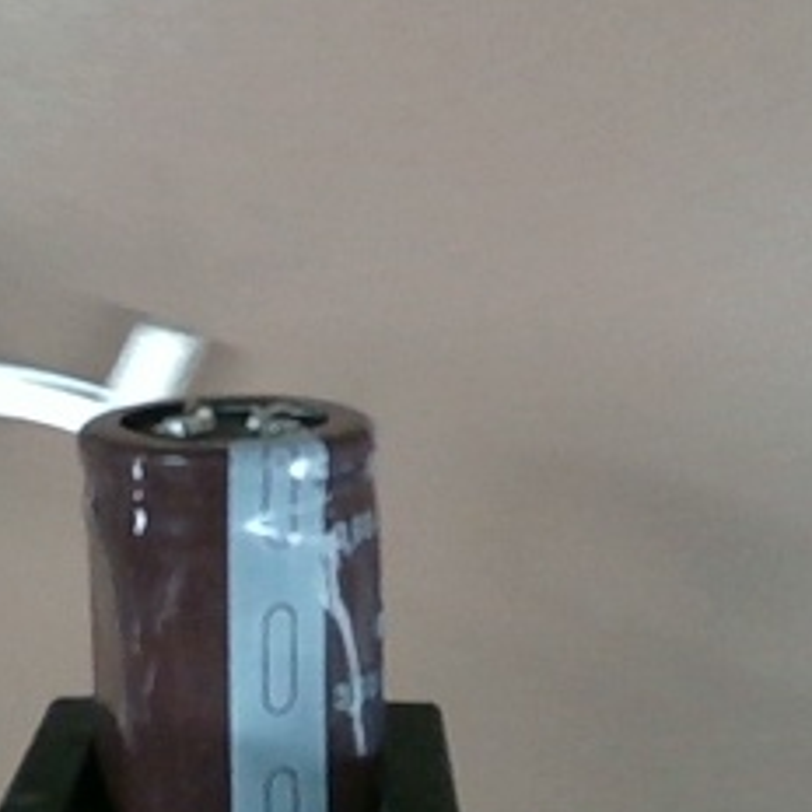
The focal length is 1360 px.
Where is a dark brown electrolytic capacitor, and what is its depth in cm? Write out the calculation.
Pixel: (232, 505)
Edges: (103, 735), (383, 724)
Size in the image = √((383 − 103)² + (735 − 724)²) = 280 px
Real size ≈ 2.8 cm
Distance from the camera = focal length × real size / size in the image = 1360 × 2.8 / 280 = 13.6 cm
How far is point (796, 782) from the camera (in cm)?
28.8
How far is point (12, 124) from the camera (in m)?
0.282
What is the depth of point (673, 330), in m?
0.280
